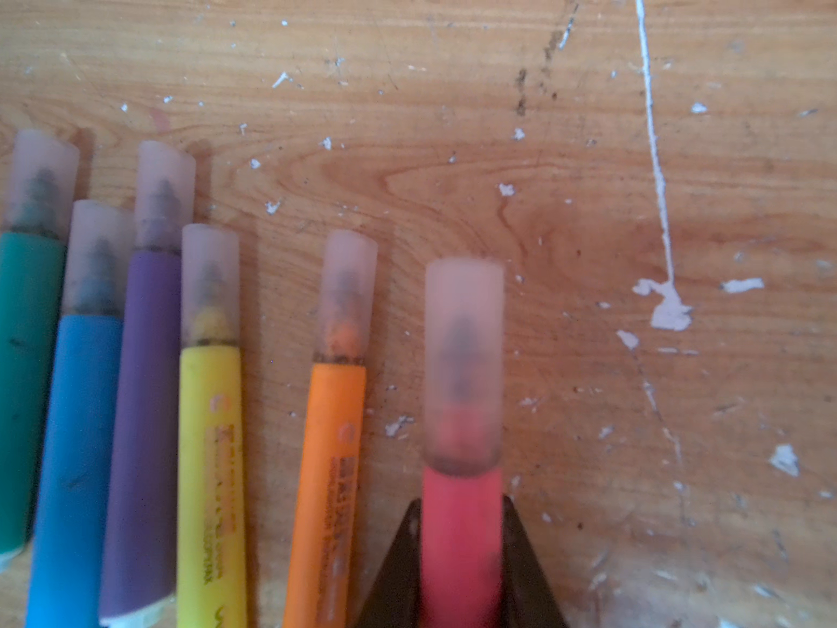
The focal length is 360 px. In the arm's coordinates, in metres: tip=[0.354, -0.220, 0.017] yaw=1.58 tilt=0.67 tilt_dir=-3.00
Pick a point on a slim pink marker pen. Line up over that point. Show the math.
Slim pink marker pen: at (466, 589)
Spot straight below the gripper: (448, 521)
Gap right in the image ≈ 0.006 m
Gap up in the image ≈ -0.003 m
Image right, in the arm's axes = (cos(yaw), sin(yaw)) = (cos(1.58), sin(1.58)) = (-0.009, 1.000)
Image up, in the arm's axes = (-sin(yaw), cos(yaw)) = (-1.000, -0.009)
Move = gap right × image right + gap up × image up = 0.006 × (-0.009, 1.000) + (-0.003) × (-1.000, -0.009) = (0.003, 0.006) m
Goal = tip + move = (0.354, -0.220) + (0.003, 0.006) = (0.357, -0.214) m
Length of the move = √(0.003² + 0.006²) = 0.007 m
Lined up before moving (within 0.02 m)? 0.007 < 0.02, so yes
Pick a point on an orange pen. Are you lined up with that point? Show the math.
Orange pen: at (326, 502)
Spot straight below the gripper: (448, 521)
Gap right in the image ≈ -0.031 m
Gap up in the image ≈ 0.004 m
Image right, in the arm's axes = (cos(yaw), sin(yaw)) = (cos(1.58), sin(1.58)) = (-0.009, 1.000)
Image up, in the arm's axes = (-sin(yaw), cos(yaw)) = (-1.000, -0.009)
Move = gap right × image right + gap up × image up = -0.031 × (-0.009, 1.000) + 0.004 × (-1.000, -0.009) = (-0.004, -0.031) m
Goal = tip + move = (0.354, -0.220) + (-0.004, -0.031) = (0.350, -0.251) m
Length of the move = √((-0.004)² + (-0.031)²) = 0.031 m
Lined up (within 0.02 m)? 0.031 ≥ 0.02, so no
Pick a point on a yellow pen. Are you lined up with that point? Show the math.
Yellow pen: at (211, 515)
Spot straight below the gripper: (448, 521)
Gap right in the image ≈ -0.063 m
Gap up in the image ≈ 0.001 m
Image right, in the arm's axes = (cos(yaw), sin(yaw)) = (cos(1.58), sin(1.58)) = (-0.009, 1.000)
Image up, in the arm's axes = (-sin(yaw), cos(yaw)) = (-1.000, -0.009)
Move = gap right × image right + gap up × image up = -0.063 × (-0.009, 1.000) + 0.001 × (-1.000, -0.009) = (0.000, -0.063) m
Goal = tip + move = (0.354, -0.220) + (0.000, -0.063) = (0.354, -0.283) m
Length of the move = √(0.000² + (-0.063)²) = 0.063 m
Lined up (within 0.02 m)? 0.063 ≥ 0.02, so no
